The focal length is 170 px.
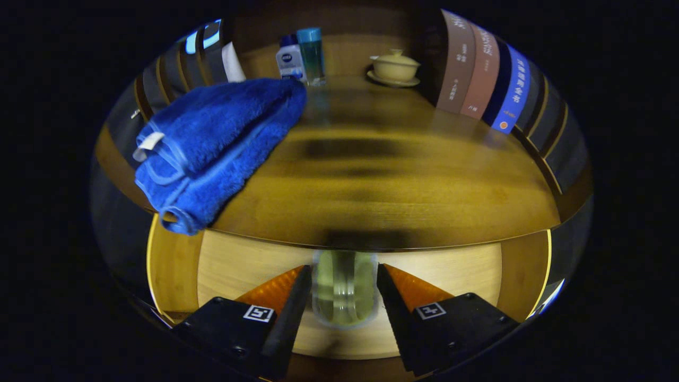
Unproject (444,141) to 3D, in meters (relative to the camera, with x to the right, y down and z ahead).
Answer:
(0.097, -0.062, 0.138)

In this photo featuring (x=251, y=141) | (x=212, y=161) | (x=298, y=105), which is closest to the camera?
(x=212, y=161)

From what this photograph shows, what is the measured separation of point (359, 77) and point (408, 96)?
4.50 inches

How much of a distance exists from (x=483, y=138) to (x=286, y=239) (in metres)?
0.23

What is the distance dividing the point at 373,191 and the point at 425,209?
1.46 inches

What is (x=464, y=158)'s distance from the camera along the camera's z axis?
0.12 metres

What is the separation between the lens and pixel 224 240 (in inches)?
4.32

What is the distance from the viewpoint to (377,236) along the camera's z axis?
0.10m

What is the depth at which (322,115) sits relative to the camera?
16.6cm

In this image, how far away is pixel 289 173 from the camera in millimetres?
124

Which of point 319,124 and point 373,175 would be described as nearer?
point 373,175

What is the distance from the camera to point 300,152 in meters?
0.14

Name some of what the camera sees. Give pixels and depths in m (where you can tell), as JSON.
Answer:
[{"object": "taller teal see-through bottle", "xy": [311, 53]}, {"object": "matching saucer", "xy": [393, 83], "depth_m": 0.196}]

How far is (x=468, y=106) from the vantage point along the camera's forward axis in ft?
0.50

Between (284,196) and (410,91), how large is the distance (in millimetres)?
252

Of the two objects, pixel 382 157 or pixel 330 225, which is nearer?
pixel 330 225

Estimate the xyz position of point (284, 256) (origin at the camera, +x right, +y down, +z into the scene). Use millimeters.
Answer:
(-40, 45, 106)

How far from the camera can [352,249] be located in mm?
94
